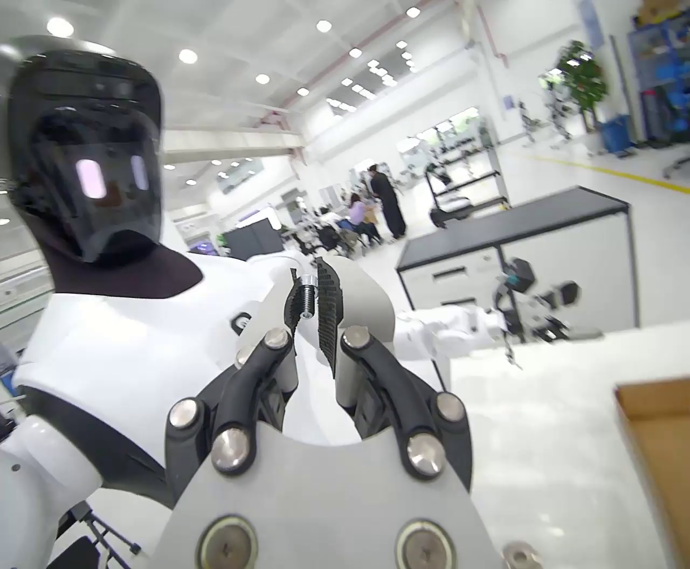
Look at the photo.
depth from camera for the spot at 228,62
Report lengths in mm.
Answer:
4161 mm
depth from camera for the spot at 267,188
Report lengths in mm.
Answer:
6313 mm
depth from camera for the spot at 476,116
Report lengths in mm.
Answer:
4896 mm
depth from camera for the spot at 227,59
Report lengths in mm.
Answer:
4078 mm
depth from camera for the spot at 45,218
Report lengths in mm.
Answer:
241 mm
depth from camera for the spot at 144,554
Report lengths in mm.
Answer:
1370 mm
